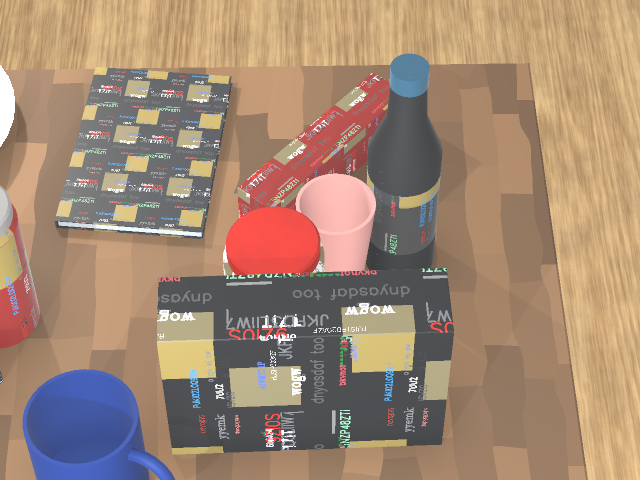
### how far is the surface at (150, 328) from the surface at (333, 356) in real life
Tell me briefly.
I'd say 23 centimeters.

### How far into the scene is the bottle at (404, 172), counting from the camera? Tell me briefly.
It's 125 centimeters away.

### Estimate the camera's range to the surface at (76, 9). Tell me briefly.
Approximately 289 centimeters.

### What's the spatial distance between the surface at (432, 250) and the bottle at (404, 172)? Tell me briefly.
It's about 12 centimeters.

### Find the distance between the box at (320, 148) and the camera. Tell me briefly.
It's about 139 centimeters away.

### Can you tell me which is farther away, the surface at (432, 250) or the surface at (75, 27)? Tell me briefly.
The surface at (75, 27) sits farther back.

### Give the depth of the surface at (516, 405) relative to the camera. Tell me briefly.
The camera is 128 centimeters from the surface at (516, 405).

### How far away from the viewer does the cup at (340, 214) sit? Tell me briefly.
Its depth is about 133 centimeters.

